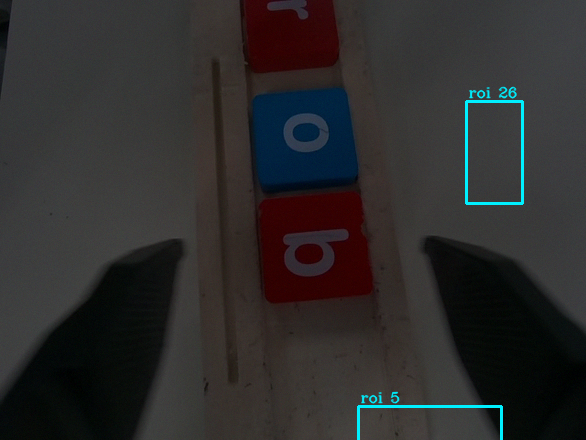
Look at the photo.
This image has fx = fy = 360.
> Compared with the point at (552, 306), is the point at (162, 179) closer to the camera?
no
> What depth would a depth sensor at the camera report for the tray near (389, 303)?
around 10.6 cm
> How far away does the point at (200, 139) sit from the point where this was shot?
around 11.6 cm
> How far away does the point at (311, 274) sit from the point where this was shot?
around 10.0 cm
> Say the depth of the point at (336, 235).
around 10.2 cm
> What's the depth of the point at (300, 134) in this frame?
around 11.1 cm
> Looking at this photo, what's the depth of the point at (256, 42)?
around 12.1 cm
